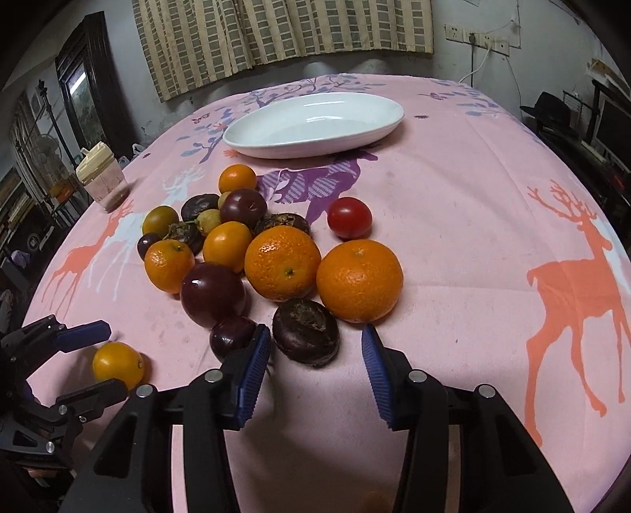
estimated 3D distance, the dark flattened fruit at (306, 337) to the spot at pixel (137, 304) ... 16 centimeters
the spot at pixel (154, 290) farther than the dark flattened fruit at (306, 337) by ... 6 centimeters
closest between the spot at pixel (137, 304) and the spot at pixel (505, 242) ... the spot at pixel (505, 242)
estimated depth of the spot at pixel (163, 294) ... 17 centimeters
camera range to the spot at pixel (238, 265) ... 15 centimeters
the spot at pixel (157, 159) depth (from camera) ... 40 centimeters
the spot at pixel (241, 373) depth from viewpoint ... 8 centimeters
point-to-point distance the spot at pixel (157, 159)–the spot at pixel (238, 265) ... 45 centimeters
